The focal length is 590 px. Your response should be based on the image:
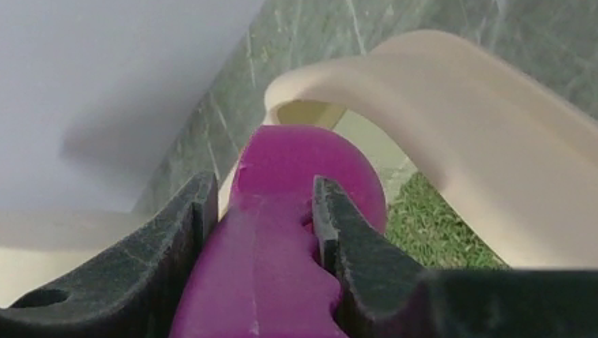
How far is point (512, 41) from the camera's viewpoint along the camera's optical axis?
349 millimetres

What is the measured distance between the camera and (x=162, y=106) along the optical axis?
0.656 meters

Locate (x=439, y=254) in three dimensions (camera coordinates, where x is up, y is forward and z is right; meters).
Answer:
(-0.053, 0.375, 0.088)

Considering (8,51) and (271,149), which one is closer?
(271,149)

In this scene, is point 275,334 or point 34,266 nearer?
point 275,334

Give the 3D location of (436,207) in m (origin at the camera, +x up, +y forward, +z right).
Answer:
(-0.024, 0.380, 0.087)

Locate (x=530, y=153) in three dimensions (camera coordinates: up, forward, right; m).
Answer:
(0.006, 0.219, 0.085)

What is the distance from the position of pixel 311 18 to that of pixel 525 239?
0.363 meters

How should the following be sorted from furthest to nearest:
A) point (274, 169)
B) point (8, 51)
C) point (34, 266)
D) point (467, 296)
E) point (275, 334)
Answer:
1. point (8, 51)
2. point (34, 266)
3. point (274, 169)
4. point (275, 334)
5. point (467, 296)

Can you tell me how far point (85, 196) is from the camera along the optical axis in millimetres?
756

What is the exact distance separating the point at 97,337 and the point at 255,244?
5.6cm

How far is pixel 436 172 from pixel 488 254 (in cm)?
16.0

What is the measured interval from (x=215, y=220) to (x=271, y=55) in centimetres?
44.1

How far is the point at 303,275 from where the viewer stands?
0.306 feet

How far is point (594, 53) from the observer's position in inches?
12.18

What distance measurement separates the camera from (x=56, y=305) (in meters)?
0.073

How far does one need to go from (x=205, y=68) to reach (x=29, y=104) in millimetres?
180

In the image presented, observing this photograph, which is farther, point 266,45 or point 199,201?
point 266,45

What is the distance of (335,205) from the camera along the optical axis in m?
0.123

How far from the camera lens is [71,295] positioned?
0.259ft

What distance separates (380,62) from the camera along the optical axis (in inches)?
10.17

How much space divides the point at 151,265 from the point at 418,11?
35.7cm

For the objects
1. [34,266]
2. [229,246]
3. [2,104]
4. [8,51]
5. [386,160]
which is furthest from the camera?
[2,104]
